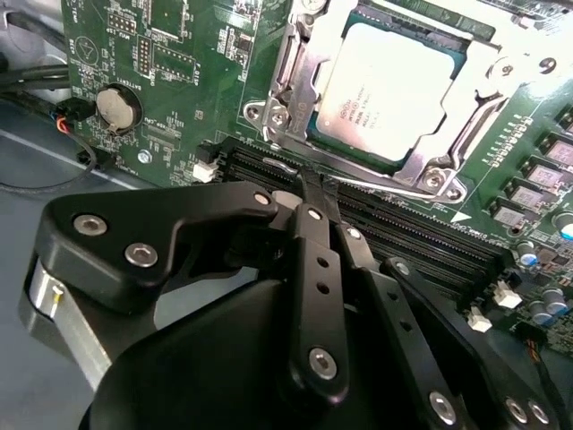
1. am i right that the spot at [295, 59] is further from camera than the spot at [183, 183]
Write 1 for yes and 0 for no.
0
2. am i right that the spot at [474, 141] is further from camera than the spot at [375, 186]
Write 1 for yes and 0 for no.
0
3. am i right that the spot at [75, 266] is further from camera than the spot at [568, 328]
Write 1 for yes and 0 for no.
0
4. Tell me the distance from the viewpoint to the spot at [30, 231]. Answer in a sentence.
In this image, the depth of the spot at [30, 231] is roughly 15.7 cm.
